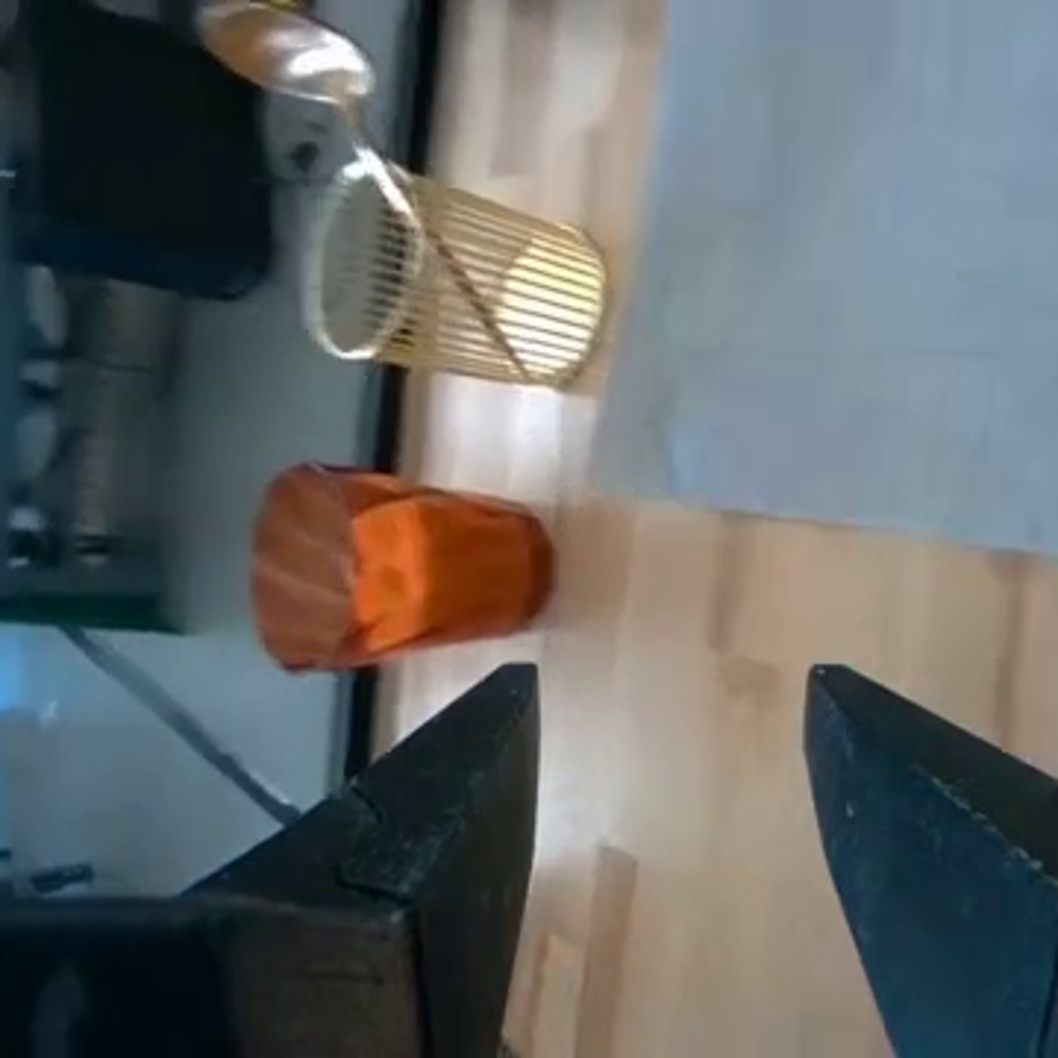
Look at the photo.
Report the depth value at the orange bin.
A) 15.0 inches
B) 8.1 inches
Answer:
A
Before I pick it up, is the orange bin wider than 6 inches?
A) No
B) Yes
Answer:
A
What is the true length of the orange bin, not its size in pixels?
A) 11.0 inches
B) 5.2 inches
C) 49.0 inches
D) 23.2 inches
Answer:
B
